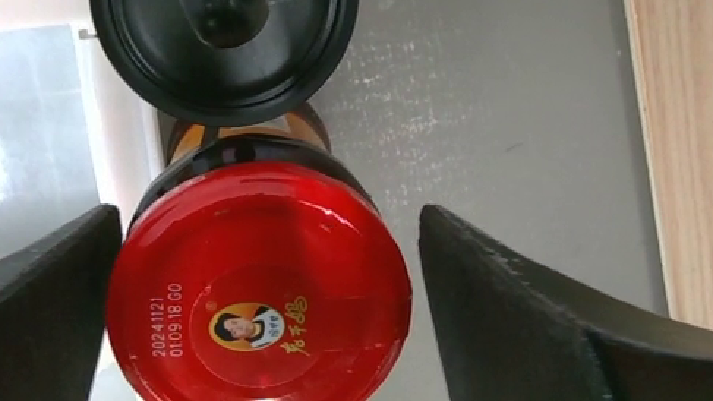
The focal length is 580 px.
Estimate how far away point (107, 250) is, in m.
0.135
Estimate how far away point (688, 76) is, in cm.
22.4
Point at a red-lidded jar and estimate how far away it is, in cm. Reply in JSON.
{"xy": [259, 296], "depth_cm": 12.0}
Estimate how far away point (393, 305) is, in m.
0.123
